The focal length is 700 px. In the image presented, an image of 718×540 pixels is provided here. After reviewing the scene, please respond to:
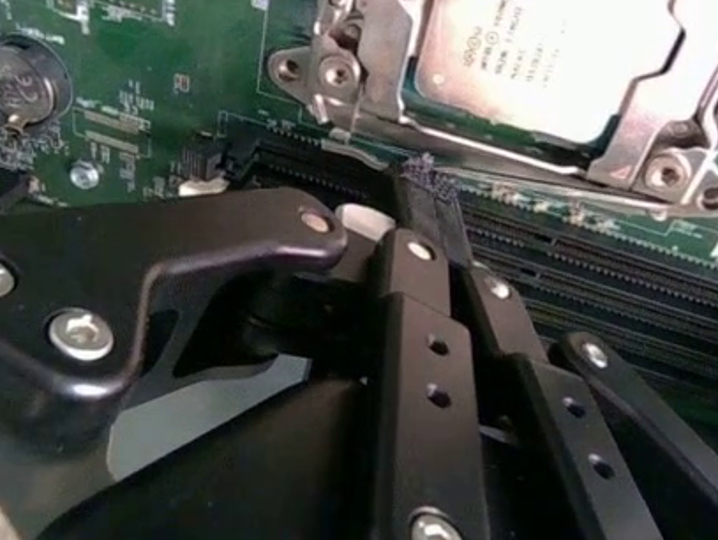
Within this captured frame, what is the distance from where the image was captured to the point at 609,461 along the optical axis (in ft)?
0.287

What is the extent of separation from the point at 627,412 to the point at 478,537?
0.052 metres

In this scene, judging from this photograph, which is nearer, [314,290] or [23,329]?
[23,329]

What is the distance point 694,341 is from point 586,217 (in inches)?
1.63

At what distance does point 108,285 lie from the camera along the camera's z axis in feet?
0.265

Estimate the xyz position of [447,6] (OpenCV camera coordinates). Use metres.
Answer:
(0.016, -0.049, 0.127)

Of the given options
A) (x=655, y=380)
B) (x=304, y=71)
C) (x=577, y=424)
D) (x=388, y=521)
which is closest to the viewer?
(x=388, y=521)

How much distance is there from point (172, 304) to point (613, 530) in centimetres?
6.0

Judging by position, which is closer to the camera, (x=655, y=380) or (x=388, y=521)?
(x=388, y=521)

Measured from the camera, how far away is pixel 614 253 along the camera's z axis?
0.156 m

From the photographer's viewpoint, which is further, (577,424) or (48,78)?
(48,78)

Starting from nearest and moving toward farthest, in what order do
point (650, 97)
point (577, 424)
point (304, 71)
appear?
point (577, 424)
point (650, 97)
point (304, 71)

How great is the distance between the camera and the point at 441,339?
0.096 meters

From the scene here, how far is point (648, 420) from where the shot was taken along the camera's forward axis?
108 millimetres

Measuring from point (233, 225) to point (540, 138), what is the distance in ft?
0.235

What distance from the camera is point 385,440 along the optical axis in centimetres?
7.4

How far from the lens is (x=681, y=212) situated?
147mm

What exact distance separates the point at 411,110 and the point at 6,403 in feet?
0.330

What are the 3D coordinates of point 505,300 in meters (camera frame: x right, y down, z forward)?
(0.026, 0.005, 0.123)

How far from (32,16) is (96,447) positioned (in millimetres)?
128

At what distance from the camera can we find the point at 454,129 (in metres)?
0.147

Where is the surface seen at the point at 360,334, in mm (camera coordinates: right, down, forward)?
(0, 10, 106)

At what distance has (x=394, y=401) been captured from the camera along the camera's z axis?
0.080 metres
